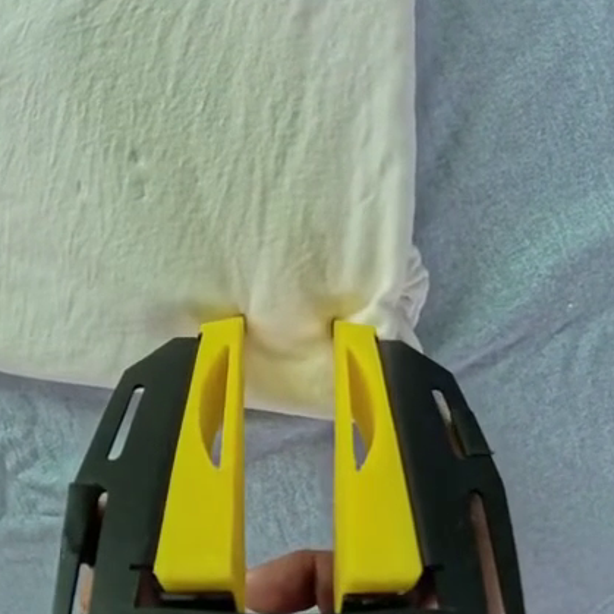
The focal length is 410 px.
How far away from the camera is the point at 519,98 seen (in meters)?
0.20

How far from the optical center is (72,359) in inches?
8.59

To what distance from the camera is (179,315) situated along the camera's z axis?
0.21 m

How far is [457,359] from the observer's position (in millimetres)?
214

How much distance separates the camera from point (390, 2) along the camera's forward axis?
0.19m

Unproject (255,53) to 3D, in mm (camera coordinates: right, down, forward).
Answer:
(-26, -136, 197)

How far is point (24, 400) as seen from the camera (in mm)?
222

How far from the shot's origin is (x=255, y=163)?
0.666 feet

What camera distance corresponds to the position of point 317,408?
0.688 feet

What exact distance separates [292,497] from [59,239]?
0.667ft

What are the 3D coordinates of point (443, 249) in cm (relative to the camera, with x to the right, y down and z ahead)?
(7.2, -3.1, 21.1)

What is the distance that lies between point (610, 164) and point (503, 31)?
0.10 metres

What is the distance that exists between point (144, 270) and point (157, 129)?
0.255 ft

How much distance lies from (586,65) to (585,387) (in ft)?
0.66

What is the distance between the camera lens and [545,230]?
0.684 feet

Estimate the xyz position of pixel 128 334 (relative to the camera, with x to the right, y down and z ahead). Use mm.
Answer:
(-100, 14, 215)

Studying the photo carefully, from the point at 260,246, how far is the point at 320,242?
1.20 inches

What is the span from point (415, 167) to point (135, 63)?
0.552ft
